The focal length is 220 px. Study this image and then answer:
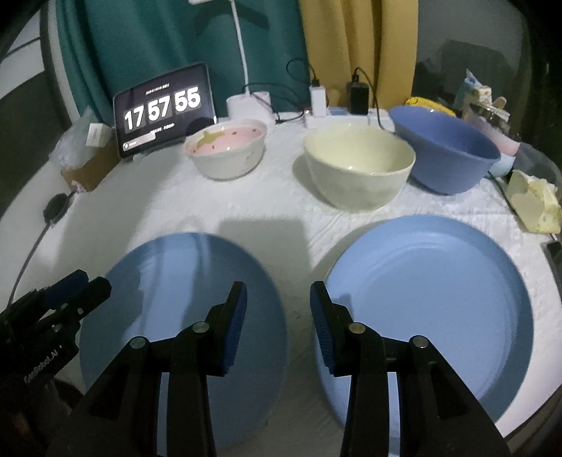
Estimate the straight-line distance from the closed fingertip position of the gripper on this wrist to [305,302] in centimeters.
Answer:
4.4

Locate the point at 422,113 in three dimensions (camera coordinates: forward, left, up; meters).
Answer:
(0.231, -0.212, 0.171)

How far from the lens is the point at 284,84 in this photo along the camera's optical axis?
0.404 m

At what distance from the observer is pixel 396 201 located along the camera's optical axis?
0.224m

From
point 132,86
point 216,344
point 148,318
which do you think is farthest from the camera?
point 132,86

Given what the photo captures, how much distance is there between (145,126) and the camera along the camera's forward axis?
14.52 inches

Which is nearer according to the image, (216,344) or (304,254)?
(216,344)

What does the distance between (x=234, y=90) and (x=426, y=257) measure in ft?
1.537

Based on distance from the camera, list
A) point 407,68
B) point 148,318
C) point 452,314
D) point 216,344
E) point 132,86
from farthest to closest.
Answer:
point 132,86 → point 407,68 → point 148,318 → point 452,314 → point 216,344

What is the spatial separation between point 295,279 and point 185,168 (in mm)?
268

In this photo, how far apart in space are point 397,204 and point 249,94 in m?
0.353

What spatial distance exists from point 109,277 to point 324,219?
0.753 ft

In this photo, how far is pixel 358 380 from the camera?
0.162 feet

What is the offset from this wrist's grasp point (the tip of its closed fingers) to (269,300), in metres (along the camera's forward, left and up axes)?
(0.016, 0.007, -0.013)

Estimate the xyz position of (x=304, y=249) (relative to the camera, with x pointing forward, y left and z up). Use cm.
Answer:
(19.6, -2.4, -1.8)

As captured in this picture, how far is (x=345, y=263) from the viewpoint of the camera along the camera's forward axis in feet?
0.488

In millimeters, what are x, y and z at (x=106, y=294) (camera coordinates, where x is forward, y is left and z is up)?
(122, 132, -50)

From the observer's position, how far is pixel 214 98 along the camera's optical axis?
417mm

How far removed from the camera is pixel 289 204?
9.43 inches

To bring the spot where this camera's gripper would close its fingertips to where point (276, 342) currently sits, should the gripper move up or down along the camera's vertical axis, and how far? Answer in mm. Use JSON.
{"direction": "down", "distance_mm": 35}

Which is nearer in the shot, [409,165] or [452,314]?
[452,314]

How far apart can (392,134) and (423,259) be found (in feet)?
0.475

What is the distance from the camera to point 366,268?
15.6cm

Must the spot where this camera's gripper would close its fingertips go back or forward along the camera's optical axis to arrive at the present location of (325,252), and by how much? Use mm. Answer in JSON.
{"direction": "forward", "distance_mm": 62}

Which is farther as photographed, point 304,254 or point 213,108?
point 213,108

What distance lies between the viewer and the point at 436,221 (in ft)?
0.512

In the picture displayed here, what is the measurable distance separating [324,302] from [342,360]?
3.3 centimetres
